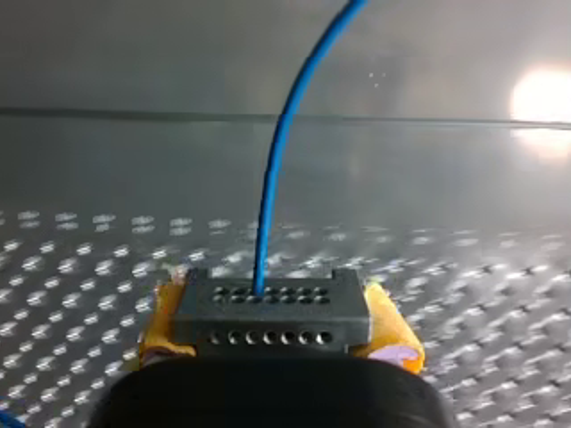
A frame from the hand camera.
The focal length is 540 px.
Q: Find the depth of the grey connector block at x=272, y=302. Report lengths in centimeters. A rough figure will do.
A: 11
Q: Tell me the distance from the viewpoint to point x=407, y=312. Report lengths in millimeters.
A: 272
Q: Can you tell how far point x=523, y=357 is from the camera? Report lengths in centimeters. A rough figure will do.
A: 27
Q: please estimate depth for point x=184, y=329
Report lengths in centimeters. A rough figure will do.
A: 11
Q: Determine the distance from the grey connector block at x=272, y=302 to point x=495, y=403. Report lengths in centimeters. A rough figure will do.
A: 22
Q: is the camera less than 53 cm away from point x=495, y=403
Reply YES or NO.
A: YES
